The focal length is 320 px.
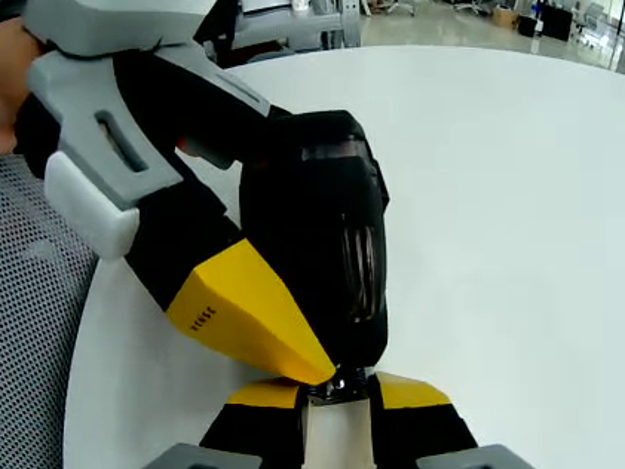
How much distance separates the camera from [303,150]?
94 millimetres

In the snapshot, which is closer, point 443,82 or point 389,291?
point 389,291

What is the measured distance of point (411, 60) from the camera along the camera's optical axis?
34.3 centimetres

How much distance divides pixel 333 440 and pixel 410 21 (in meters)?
3.995

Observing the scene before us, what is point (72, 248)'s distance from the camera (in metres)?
0.184

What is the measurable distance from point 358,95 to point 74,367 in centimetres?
32.1

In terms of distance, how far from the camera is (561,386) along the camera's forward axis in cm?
10.0

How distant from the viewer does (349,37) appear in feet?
2.509

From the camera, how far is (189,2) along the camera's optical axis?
0.091m

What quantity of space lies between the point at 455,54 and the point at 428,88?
148mm

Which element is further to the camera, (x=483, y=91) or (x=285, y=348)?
(x=483, y=91)

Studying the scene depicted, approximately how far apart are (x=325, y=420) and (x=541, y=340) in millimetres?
109

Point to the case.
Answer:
(325, 236)

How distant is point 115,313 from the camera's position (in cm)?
15.9

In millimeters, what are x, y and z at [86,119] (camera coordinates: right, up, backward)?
(-60, 30, -64)

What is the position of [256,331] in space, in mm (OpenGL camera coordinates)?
(-14, -24, -74)

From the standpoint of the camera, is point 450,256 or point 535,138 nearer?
point 450,256

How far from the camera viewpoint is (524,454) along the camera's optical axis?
3.38 inches
